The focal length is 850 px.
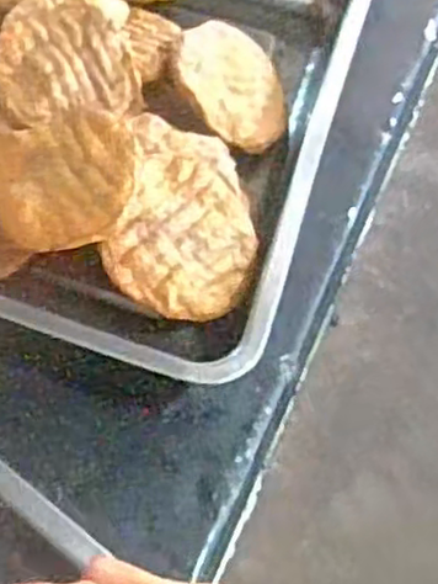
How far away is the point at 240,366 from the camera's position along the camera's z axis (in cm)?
50.8

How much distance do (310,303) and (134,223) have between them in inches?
5.57

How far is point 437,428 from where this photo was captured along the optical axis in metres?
1.55

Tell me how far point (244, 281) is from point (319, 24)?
0.840 ft

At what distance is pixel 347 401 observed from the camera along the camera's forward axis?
5.052 feet

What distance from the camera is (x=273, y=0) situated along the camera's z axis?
27.39 inches

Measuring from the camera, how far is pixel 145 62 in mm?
601

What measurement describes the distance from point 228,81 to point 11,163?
0.18m

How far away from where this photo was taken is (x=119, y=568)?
0.40 meters

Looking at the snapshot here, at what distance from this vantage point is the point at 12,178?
0.52 metres

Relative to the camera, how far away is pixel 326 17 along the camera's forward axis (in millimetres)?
690

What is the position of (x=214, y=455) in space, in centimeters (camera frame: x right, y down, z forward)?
(-0.4, 9.9, 52.4)

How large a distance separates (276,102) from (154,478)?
0.973 ft

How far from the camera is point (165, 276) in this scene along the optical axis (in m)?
0.53

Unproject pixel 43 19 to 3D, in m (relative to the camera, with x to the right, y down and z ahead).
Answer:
(-0.120, -0.186, 0.566)

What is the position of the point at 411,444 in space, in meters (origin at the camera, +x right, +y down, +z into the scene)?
(0.325, 0.261, 1.535)

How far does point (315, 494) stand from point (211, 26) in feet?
3.19
